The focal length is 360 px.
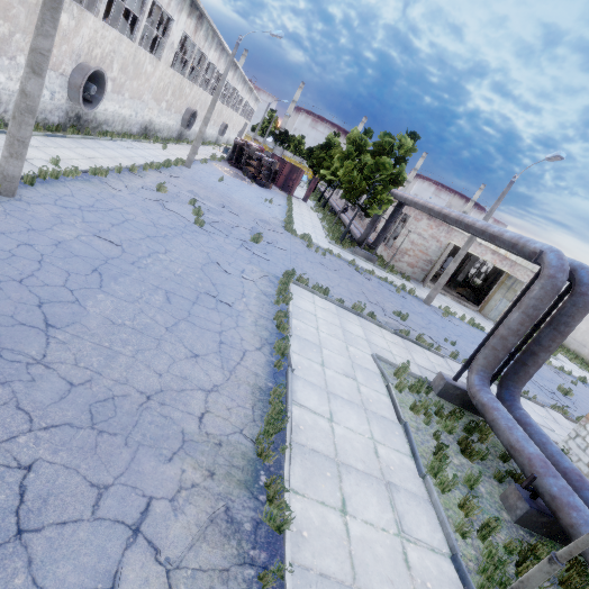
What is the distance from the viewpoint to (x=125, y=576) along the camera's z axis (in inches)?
145

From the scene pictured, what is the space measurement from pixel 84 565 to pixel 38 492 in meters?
0.91

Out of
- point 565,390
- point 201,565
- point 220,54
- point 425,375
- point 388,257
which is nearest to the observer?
point 201,565

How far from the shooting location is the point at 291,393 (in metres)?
7.54

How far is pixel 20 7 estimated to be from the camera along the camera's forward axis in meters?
11.2

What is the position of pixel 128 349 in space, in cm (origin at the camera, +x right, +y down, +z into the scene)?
(-299, 96, 642)

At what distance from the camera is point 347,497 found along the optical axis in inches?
243

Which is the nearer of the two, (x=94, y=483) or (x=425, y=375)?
(x=94, y=483)

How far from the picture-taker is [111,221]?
1060 centimetres

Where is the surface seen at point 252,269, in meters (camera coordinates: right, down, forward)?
(-1.58, -0.98, 13.17)

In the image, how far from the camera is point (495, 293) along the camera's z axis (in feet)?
98.4

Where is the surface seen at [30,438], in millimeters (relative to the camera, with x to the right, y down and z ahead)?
(-3171, 1719, 4299)

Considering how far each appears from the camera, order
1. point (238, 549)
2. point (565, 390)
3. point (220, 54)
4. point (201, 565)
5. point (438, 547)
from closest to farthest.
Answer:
point (201, 565) < point (238, 549) < point (438, 547) < point (565, 390) < point (220, 54)

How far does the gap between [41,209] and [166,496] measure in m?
8.30

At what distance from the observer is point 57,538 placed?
3.67m

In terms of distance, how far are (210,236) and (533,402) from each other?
15180 mm

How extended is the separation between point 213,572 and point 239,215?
1735 centimetres

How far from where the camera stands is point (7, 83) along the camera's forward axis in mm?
12261

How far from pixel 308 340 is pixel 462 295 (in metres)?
28.9

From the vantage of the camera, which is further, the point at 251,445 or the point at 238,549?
the point at 251,445

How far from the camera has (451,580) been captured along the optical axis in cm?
585

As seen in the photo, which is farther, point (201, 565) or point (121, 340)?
point (121, 340)

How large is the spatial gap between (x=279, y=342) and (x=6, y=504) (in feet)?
19.2
